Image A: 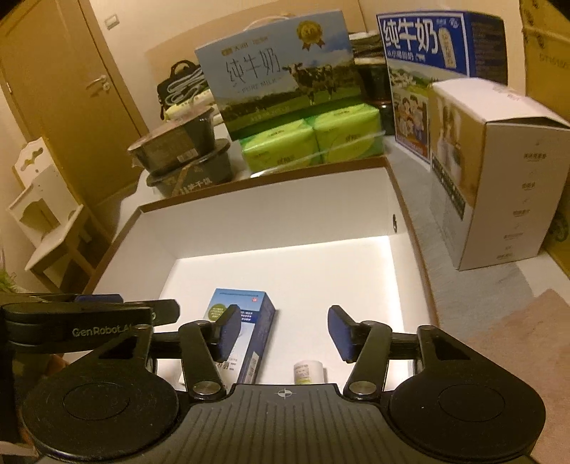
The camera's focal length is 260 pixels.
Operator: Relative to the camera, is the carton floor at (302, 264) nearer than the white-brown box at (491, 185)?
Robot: no
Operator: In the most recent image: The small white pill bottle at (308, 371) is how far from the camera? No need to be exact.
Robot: 22 cm
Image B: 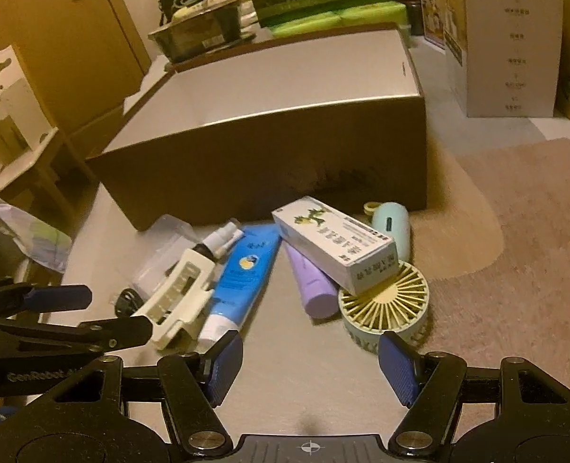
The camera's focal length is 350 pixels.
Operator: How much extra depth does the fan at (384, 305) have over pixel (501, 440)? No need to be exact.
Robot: 18 cm
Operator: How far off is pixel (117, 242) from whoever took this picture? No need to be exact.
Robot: 42 cm
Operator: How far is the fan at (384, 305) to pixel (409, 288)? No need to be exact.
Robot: 2 cm
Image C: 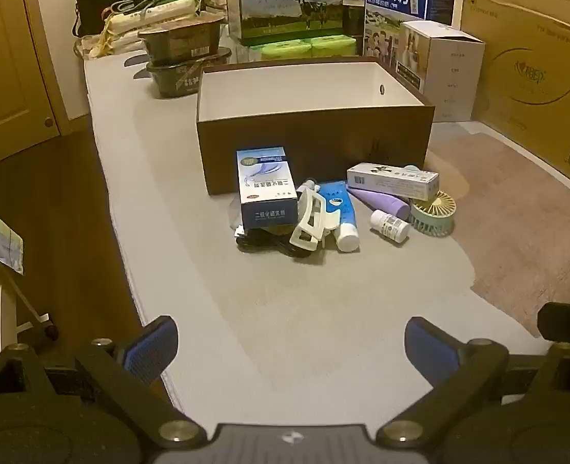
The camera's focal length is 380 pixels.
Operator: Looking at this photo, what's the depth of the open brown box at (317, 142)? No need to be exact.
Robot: 52 cm
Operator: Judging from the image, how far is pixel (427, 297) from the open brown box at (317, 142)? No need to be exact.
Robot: 26 cm
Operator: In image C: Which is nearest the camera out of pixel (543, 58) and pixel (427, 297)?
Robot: pixel (427, 297)
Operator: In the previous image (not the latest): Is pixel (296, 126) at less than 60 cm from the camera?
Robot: yes
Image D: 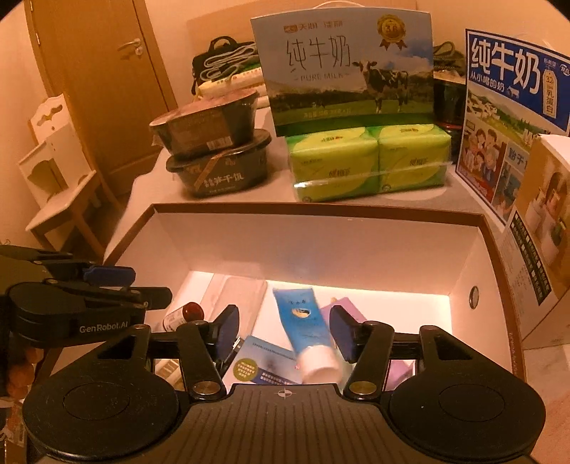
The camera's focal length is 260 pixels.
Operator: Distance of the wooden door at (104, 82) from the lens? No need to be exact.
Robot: 115 cm
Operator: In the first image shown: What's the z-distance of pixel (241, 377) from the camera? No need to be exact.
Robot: 22 cm
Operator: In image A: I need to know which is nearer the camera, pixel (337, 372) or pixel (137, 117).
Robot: pixel (337, 372)
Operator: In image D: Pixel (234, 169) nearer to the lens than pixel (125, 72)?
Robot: yes
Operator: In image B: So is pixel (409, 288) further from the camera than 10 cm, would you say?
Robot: yes
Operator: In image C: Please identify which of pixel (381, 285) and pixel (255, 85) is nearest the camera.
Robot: pixel (381, 285)
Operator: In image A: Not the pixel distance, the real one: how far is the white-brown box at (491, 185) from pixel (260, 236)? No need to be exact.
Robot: 29 cm
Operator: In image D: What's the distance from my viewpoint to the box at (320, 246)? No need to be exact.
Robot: 25 cm
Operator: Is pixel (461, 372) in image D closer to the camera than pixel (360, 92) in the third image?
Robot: yes
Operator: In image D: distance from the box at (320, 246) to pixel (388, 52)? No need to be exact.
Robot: 31 cm
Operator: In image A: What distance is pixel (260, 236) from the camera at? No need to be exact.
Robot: 36 cm
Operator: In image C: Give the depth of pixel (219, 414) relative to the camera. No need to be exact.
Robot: 32 cm
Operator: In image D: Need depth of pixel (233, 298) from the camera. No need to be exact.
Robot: 31 cm
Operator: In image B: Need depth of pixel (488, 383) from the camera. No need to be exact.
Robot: 7 cm
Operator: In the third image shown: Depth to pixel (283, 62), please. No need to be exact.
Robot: 67 cm
